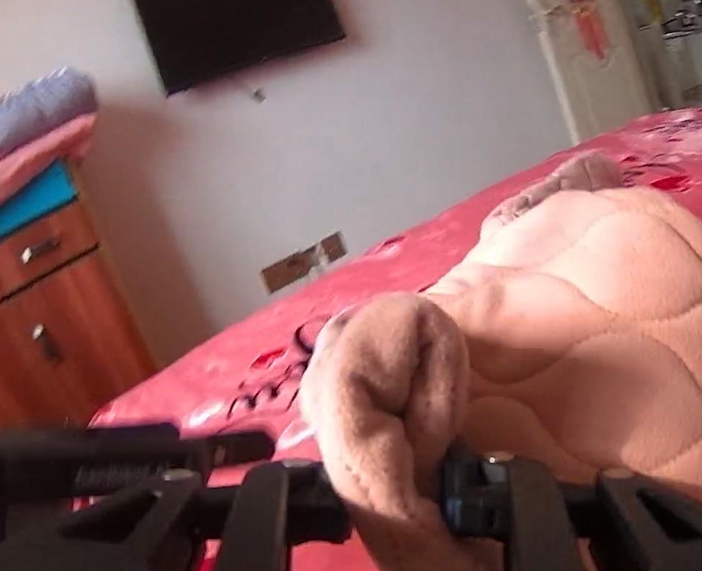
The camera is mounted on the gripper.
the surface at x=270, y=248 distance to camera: 1.75 m
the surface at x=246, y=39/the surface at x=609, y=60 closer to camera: the surface at x=246, y=39
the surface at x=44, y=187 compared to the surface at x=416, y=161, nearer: the surface at x=44, y=187
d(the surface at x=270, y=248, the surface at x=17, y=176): 0.86 m
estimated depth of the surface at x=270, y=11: 1.60 m
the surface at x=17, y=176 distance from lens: 1.06 m
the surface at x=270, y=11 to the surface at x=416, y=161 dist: 0.77 m
